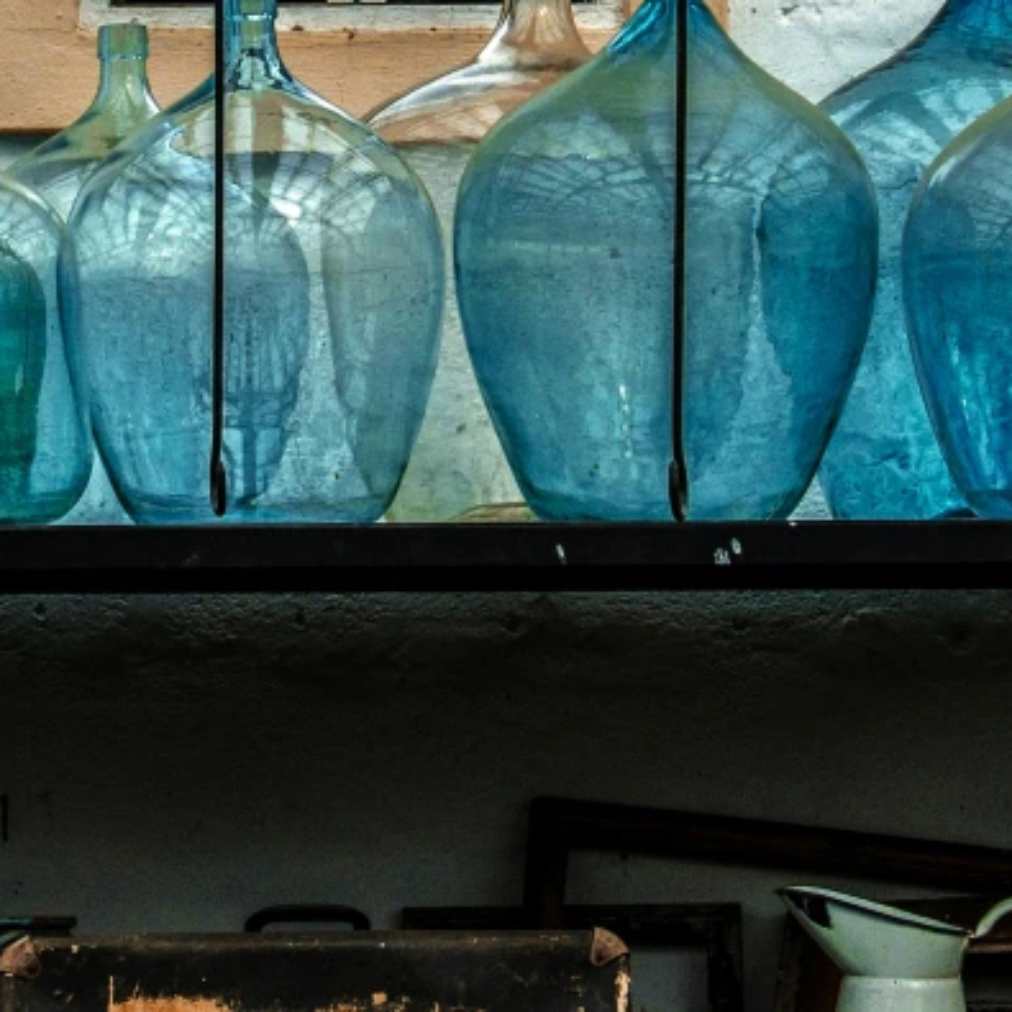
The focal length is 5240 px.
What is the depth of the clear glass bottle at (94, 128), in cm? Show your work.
Edge pixels: (148, 31), (42, 200)
Real size ≈ 17.8 cm
Apparent size = sqrt((148 - 42)^2 + (200 - 31)^2) = 199 px
Depth = focal length * real size / apparent size = 5240 * 17.8 / 199 = 468.7 cm
